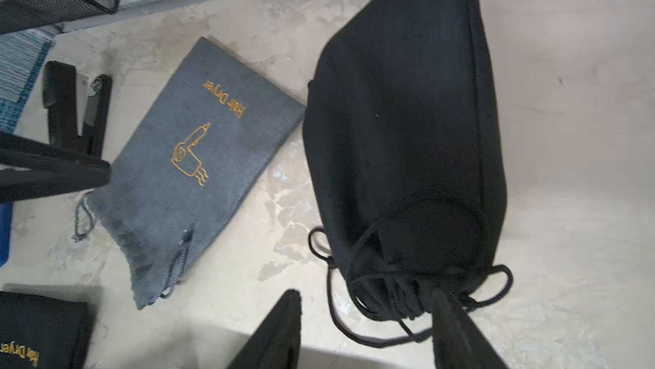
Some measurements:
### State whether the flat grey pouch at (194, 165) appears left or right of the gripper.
Left

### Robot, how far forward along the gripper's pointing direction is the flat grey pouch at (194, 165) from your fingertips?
22.5 cm

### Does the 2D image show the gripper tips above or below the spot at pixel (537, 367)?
Above

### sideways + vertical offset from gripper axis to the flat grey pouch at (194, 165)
Left: 21.3 cm and down: 7.2 cm

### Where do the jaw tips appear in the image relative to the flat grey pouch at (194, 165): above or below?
Below

